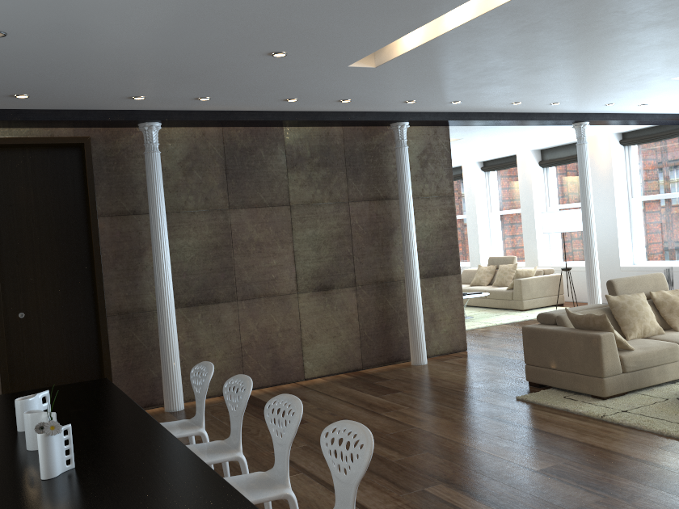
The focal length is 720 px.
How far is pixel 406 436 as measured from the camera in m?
5.64

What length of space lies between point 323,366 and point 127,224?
8.94ft

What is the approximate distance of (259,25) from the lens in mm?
4564

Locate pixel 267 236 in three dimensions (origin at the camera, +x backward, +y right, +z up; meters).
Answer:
(-8.01, -0.81, 0.20)

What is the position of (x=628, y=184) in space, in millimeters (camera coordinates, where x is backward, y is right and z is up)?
(-12471, 5066, 1226)

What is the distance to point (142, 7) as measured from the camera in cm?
406

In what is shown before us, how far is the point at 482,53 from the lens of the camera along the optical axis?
5798mm

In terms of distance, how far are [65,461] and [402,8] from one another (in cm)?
318

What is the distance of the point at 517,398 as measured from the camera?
6488mm

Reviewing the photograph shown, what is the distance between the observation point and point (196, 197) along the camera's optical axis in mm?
7663

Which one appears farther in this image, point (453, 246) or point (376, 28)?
point (453, 246)

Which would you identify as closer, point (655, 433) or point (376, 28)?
point (376, 28)

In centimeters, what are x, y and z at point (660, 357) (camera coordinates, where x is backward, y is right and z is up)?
(-640, 288, -93)

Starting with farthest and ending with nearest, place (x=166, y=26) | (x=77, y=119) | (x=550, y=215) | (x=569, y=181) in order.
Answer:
1. (x=569, y=181)
2. (x=550, y=215)
3. (x=77, y=119)
4. (x=166, y=26)

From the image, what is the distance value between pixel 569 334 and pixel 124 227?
445 cm

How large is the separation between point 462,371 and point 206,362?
385cm

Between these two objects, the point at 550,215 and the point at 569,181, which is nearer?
the point at 550,215

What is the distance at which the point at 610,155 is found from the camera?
40.5 ft

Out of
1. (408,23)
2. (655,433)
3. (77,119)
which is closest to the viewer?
(408,23)

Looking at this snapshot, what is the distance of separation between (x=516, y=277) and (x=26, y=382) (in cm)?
841

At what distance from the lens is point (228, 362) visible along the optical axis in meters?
7.79

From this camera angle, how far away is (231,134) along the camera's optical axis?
7.84m

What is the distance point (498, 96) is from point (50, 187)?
189 inches
